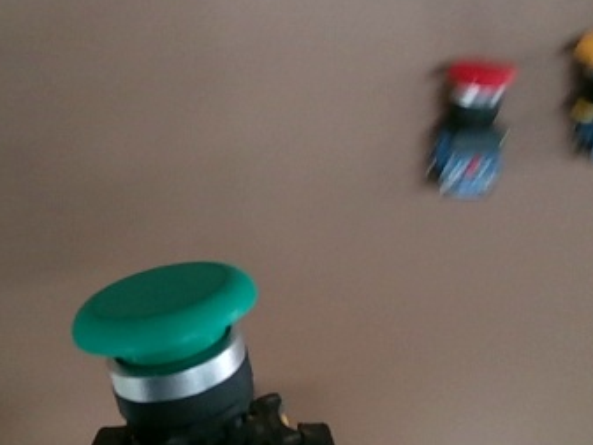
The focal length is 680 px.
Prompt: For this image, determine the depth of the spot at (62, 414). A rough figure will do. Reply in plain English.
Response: The range from the camera to the spot at (62, 414) is 47 centimetres.

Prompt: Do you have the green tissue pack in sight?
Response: No.

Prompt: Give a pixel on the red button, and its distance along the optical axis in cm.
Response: (470, 122), 41 centimetres

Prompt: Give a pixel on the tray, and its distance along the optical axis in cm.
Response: This photo doesn't show any tray.

